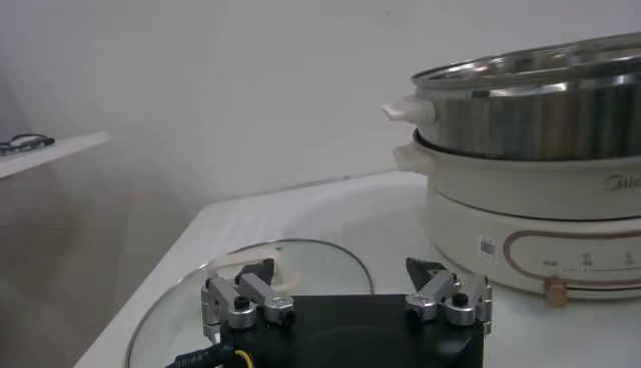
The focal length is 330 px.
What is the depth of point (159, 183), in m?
0.75
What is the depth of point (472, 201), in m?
0.33
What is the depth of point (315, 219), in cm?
58.9
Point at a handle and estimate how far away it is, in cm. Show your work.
Location: (413, 110)
Endpoints: (384, 110), (435, 110)
Apparent size = 435 − 384 = 51 px
True size ≈ 5.5 cm
Distance = focal length × true size ÷ apparent size = 330 × 5.5 ÷ 51 = 35.6 cm
